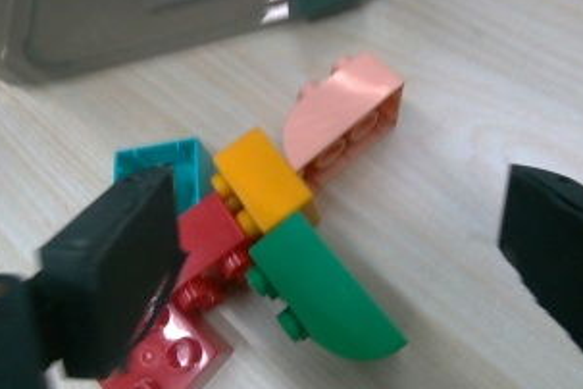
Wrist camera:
What length does the green toy block at (x=333, y=314) have?
Answer:
approx. 4.3 cm
Is the breadth of the green toy block at (x=333, y=314) smaller than 5.1 cm?
Answer:
yes
